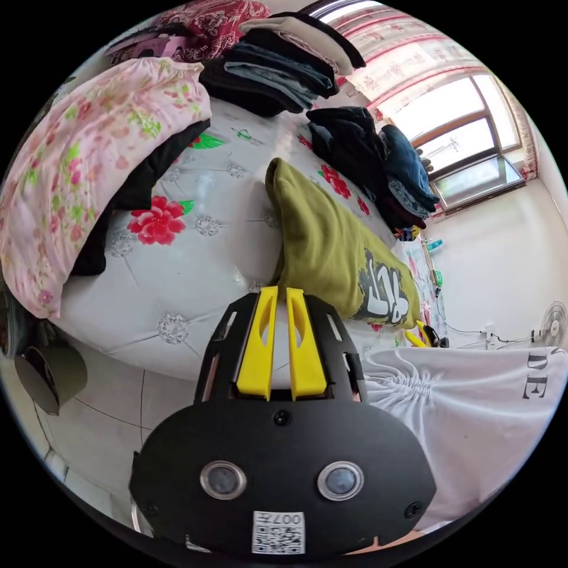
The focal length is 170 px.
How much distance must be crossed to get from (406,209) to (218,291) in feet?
3.087

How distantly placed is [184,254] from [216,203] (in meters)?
0.113

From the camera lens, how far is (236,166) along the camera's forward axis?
0.960 ft

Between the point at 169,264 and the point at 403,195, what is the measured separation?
0.937m

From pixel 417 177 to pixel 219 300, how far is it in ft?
3.025

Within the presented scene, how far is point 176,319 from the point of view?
0.594 feet

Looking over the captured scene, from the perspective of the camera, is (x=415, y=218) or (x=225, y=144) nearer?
(x=225, y=144)

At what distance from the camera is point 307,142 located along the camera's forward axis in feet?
1.705

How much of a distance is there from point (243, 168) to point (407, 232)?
0.924 metres

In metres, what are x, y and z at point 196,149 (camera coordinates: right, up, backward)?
(-0.186, 0.288, -0.243)

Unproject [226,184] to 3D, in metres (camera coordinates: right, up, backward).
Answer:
(-0.116, 0.201, -0.271)

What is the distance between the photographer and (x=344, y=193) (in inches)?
21.93

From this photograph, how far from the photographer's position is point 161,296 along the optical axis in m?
0.176

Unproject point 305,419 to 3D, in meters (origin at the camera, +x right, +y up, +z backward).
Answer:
(0.006, -0.044, -0.046)

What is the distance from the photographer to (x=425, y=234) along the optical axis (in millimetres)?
2001

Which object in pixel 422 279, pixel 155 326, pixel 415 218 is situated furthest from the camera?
pixel 422 279

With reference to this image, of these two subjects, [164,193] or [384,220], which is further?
[384,220]

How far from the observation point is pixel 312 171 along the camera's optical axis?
0.467 m

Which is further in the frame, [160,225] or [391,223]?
[391,223]

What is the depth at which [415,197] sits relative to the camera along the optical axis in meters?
0.600

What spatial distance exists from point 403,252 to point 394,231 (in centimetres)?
17.7

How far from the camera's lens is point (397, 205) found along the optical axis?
0.670 meters

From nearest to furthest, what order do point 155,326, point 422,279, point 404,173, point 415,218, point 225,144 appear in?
point 155,326
point 225,144
point 404,173
point 415,218
point 422,279
